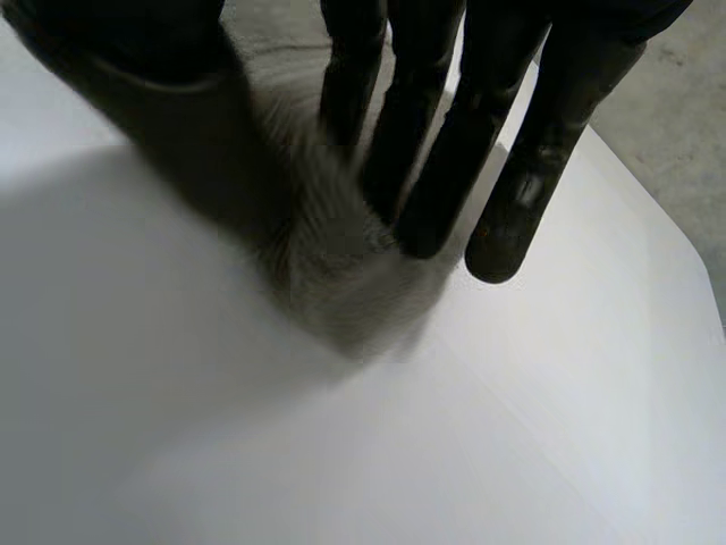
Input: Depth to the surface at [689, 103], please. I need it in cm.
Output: Roughly 52.7 cm.
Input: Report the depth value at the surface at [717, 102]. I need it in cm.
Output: Roughly 51.4 cm.
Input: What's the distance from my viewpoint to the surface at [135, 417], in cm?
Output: Roughly 9.7 cm.
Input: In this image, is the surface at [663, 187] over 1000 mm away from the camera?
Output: Nope.
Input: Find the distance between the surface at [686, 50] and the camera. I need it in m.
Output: Roughly 0.507 m.
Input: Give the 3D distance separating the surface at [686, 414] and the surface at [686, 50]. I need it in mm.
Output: Roughly 455 mm.
